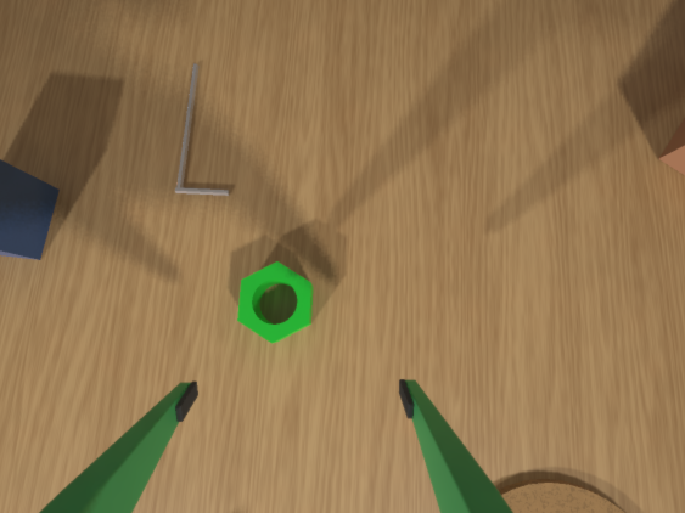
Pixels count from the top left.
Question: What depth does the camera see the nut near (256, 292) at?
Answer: ~157 mm.

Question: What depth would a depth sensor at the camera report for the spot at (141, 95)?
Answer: ~192 mm.

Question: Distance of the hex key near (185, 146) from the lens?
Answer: ~183 mm.

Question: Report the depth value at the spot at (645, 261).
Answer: ~181 mm.

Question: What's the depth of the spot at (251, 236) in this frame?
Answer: ~177 mm.

